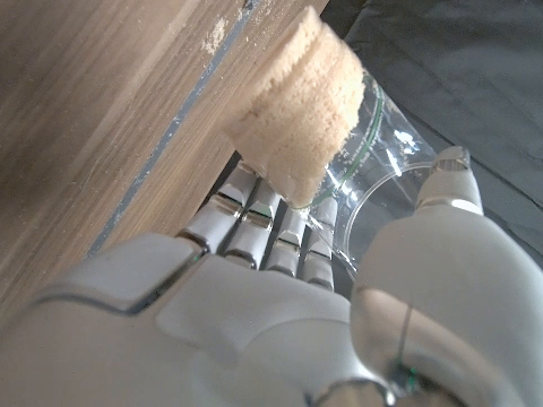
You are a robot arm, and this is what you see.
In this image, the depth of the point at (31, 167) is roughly 184 millimetres.
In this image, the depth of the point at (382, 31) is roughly 576 millimetres.
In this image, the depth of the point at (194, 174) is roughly 428 millimetres.
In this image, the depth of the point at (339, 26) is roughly 583 millimetres.
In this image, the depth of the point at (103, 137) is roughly 222 millimetres.
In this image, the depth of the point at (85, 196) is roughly 240 millimetres.
